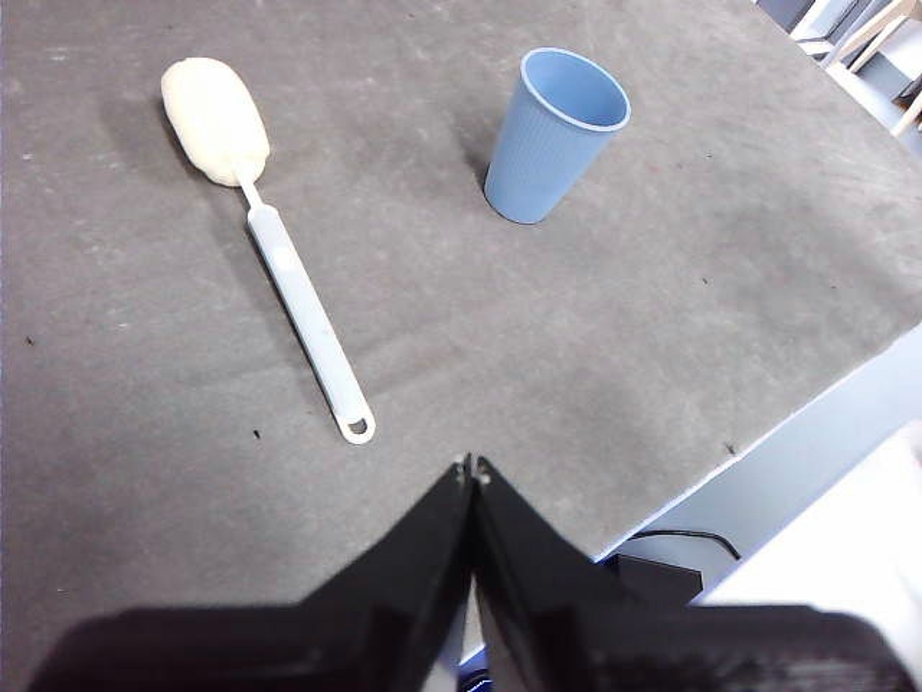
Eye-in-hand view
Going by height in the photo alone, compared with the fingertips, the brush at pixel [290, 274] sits higher.
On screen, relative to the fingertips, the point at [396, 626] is lower.
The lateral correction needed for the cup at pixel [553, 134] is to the right.
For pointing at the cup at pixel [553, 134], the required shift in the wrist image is up.
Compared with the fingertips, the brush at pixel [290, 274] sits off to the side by 11.0 cm to the left.
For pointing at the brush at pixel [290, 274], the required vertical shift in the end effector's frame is down.
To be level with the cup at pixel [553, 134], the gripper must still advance 34.7 cm.
